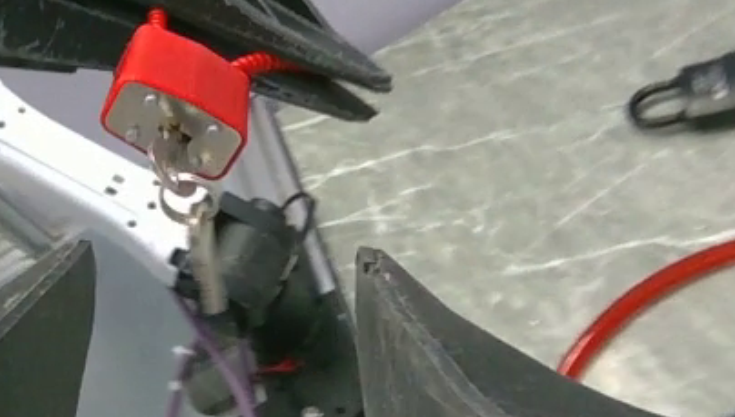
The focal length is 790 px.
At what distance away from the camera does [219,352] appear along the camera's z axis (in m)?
0.616

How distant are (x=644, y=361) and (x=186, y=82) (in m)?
0.426

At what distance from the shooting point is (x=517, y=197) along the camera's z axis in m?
0.642

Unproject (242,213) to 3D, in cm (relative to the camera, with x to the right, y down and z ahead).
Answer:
(-8.8, 0.4, 54.3)

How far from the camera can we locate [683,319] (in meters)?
0.537

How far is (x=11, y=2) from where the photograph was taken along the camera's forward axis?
0.668 feet

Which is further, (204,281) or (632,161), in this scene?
(632,161)

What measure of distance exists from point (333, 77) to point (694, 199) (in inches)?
16.33

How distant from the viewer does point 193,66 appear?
19.1 centimetres

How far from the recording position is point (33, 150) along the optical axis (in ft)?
1.688

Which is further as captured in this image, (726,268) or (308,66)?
(726,268)

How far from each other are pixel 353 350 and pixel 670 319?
217mm

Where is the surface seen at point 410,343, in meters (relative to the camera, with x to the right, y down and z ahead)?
(0.005, 0.016, 0.098)

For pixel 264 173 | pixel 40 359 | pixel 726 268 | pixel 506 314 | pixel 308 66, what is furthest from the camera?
pixel 264 173

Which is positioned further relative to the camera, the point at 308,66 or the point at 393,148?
the point at 393,148

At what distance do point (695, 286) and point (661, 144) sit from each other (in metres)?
0.121

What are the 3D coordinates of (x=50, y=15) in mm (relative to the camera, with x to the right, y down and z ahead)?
(-90, -55, 211)

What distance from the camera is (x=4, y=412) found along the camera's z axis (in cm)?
9.2

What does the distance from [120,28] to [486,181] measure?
472 millimetres

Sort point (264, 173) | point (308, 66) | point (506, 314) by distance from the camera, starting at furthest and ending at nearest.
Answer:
1. point (264, 173)
2. point (506, 314)
3. point (308, 66)

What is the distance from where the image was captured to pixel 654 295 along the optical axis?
550 mm

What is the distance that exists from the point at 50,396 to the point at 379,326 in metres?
0.049

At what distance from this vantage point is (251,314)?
53.5cm
